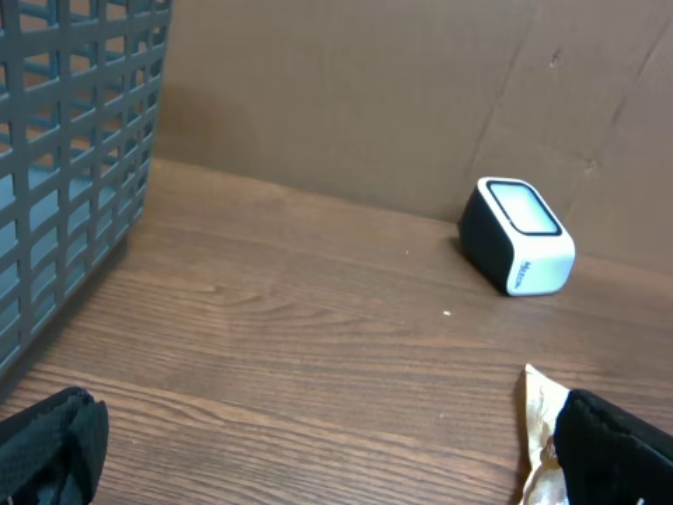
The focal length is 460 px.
alignment offset from the gripper's centerline to the basket at (x=13, y=84)	12cm left, 5cm up.
the basket at (x=13, y=84) z distance from camera	18cm.
